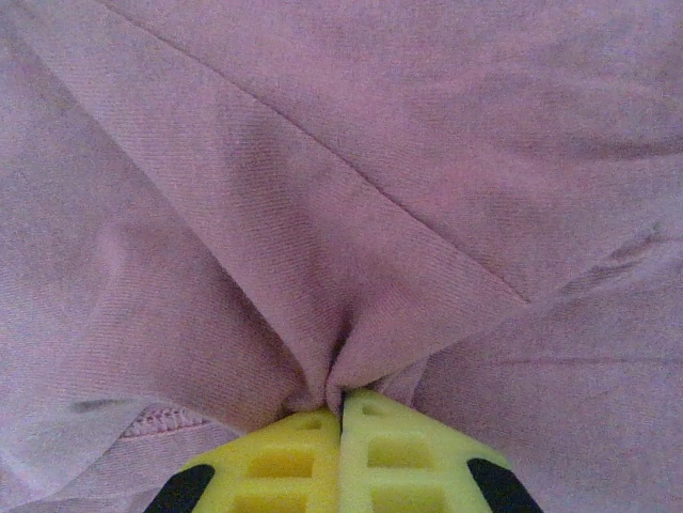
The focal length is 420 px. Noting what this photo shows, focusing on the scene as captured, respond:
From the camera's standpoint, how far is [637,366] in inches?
3.38

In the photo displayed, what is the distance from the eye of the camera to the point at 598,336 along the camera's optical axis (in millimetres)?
86

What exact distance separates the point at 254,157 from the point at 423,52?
3.8cm

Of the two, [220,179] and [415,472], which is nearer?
[415,472]

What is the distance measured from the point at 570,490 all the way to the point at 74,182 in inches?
5.33

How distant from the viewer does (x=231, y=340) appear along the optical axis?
8.6 cm

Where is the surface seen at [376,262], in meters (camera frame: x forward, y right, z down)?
(0.083, 0.008, 0.001)

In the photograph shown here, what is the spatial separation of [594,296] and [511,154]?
0.034 meters

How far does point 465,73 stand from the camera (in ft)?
0.259

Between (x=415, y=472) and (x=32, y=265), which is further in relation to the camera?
(x=32, y=265)

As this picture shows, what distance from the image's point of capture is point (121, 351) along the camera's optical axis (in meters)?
0.083

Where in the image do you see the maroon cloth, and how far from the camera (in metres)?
(320, 213), 0.084 metres

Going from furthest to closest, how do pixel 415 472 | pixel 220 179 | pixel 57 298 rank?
pixel 57 298, pixel 220 179, pixel 415 472

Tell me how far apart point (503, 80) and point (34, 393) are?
0.122 metres

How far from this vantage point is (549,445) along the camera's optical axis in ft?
0.307

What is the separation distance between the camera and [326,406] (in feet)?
0.280

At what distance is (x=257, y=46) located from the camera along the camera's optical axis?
0.274ft

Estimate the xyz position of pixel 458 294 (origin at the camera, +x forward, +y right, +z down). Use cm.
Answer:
(7.9, 2.3, 0.7)
